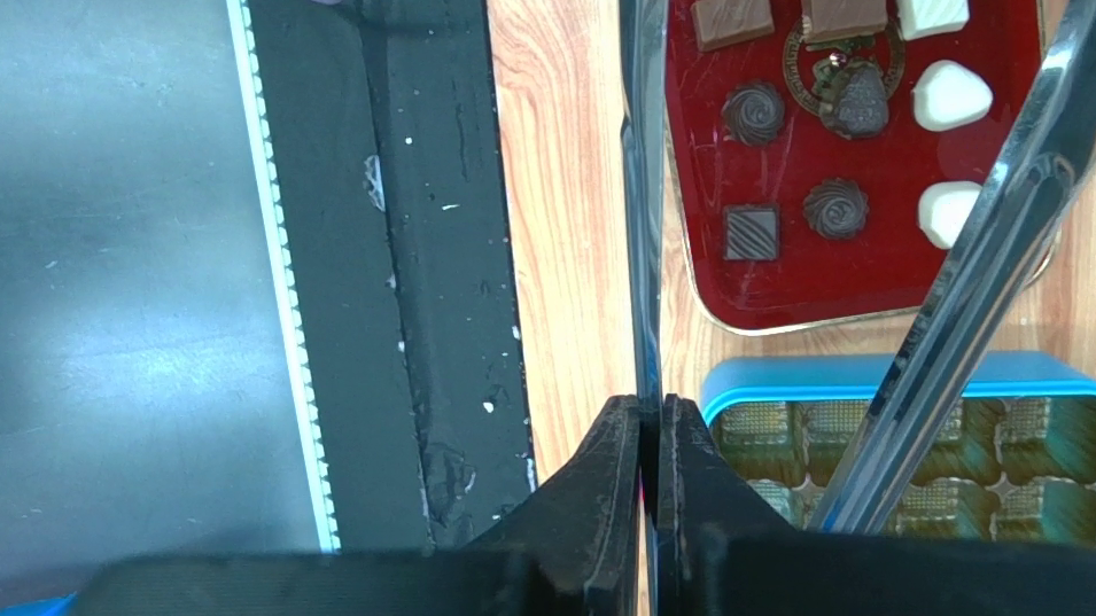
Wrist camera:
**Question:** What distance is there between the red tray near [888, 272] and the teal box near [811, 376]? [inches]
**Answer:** 2.6 in

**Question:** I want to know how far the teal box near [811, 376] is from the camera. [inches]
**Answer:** 13.3 in

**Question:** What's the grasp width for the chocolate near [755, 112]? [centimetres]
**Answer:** 2.7 cm

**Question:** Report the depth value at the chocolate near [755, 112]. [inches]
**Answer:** 13.1 in

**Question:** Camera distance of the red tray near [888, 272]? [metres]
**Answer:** 0.357 m

